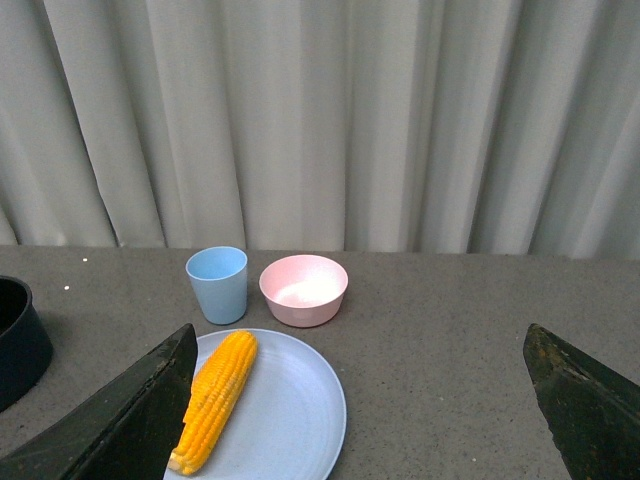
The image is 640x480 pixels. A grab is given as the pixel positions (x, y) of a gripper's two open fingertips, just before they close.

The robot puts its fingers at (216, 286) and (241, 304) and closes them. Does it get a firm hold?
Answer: Yes

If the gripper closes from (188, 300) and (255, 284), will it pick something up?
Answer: Yes

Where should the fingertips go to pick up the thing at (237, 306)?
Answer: [[185, 300], [257, 286]]

